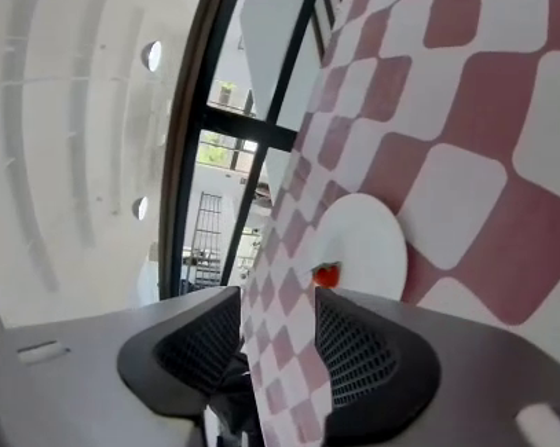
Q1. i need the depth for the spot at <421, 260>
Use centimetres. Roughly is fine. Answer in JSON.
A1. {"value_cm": 16}

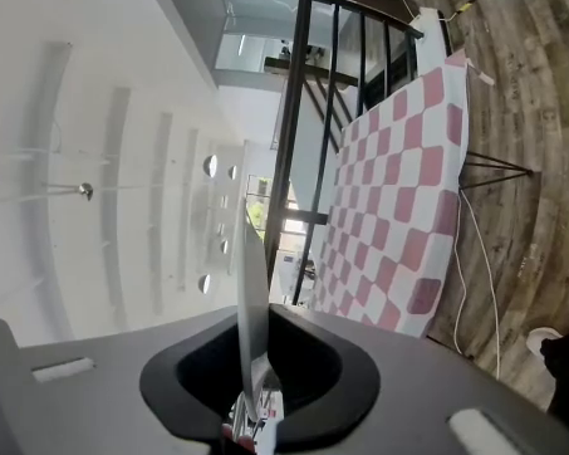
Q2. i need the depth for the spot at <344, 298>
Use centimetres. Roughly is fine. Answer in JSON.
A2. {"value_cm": 65}

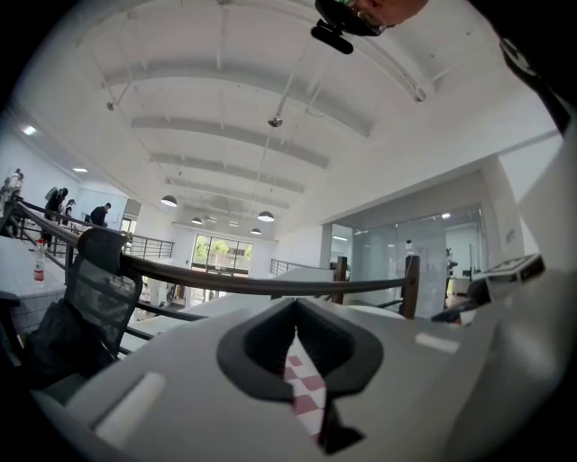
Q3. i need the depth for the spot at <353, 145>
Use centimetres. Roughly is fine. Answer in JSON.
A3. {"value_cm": 254}

